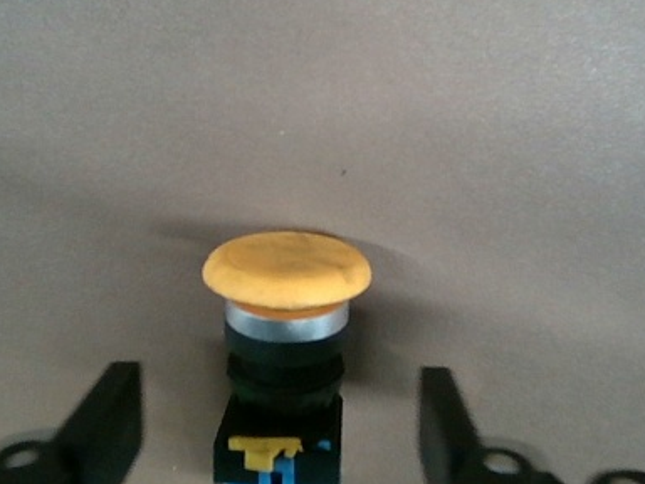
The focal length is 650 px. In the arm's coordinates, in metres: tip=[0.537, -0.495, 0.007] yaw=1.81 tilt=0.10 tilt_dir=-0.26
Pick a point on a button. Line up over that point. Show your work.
Button: at (281, 436)
Going straight down, the gripper lands at: (280, 418)
Gap right in the image ≈ 0.003 m
Gap up in the image ≈ 0.008 m (measured in the arm's xy plane; from this camera angle, the point appears below the landing spot)
Image right, in the arm's axes = (cos(yaw), sin(yaw)) = (cos(1.81), sin(1.81)) = (-0.237, 0.972)
Image up, in the arm's axes = (-sin(yaw), cos(yaw)) = (-0.972, -0.237)
Move = gap right × image right + gap up × image up = 0.003 × (-0.237, 0.972) + 0.008 × (-0.972, -0.237) = (-0.008, 0.001) m
Target = tip + move = (0.537, -0.495) + (-0.008, 0.001) = (0.529, -0.494) m
Length of the move = √((-0.008)² + 0.001²) = 0.008 m
Lined up to begin with (within 0.02 m)? 0.008 < 0.02, so yes
